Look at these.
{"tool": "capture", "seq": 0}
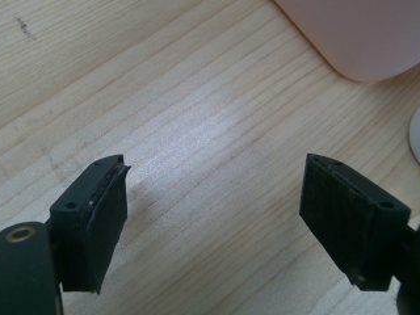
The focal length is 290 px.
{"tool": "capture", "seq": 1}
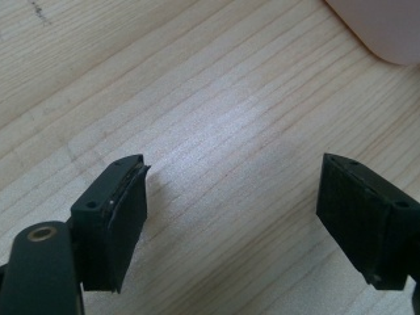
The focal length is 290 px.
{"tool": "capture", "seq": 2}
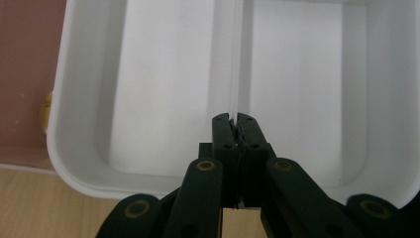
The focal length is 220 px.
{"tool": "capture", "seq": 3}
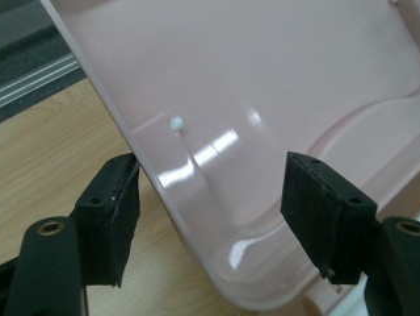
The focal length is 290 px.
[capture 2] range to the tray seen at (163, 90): 7.5 inches
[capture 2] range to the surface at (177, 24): 7.7 inches
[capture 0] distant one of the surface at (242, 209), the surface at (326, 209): the surface at (242, 209)
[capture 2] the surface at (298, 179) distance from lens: 2.6 inches
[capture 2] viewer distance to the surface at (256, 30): 7.7 inches
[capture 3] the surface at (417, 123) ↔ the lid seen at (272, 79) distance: 4.0 inches
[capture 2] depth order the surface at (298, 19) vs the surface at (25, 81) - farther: the surface at (25, 81)
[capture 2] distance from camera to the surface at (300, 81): 7.6 inches
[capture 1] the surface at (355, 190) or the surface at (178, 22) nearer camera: the surface at (355, 190)
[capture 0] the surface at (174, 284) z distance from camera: 4.5 inches
